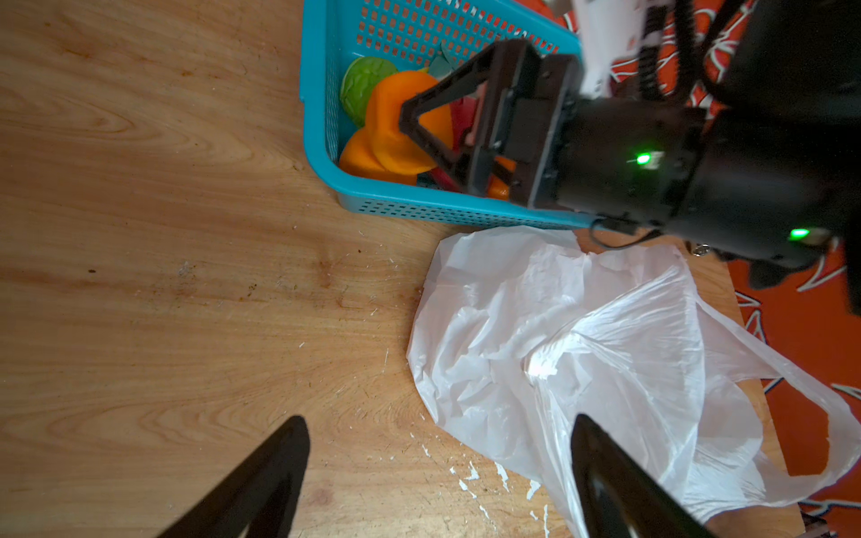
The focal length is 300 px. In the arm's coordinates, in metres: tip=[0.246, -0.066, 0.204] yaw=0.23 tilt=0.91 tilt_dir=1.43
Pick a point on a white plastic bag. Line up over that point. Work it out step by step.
White plastic bag: pixel (551, 333)
Going straight down, the gripper lands at: (339, 401)
Error right in the image: about 0.125 m
Error up in the image: about 0.044 m
Image right, in the arm's axes = (cos(yaw), sin(yaw)) = (cos(0.23), sin(0.23)) = (0.974, 0.228)
Image up, in the arm's axes = (-sin(yaw), cos(yaw)) = (-0.228, 0.974)
Move = error right * image right + error up * image up = 0.125 * (0.974, 0.228) + 0.044 * (-0.228, 0.974) = (0.112, 0.071) m
Goal = tip + move = (0.246, -0.066) + (0.112, 0.071) = (0.358, 0.005) m
Length of the move = sqrt(0.112^2 + 0.071^2) = 0.133 m
Lined up to begin with (within 0.02 m)? 0.133 >= 0.02, so no
